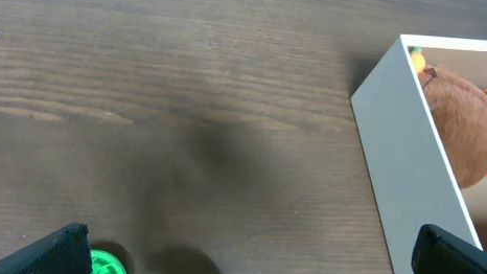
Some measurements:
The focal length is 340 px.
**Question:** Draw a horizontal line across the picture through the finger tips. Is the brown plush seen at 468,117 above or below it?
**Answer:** Above.

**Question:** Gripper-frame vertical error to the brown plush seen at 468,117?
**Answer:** Down 1.7 inches.

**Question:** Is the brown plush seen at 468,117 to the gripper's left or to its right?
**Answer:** Right.

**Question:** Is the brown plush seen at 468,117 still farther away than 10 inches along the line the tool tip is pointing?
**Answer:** no

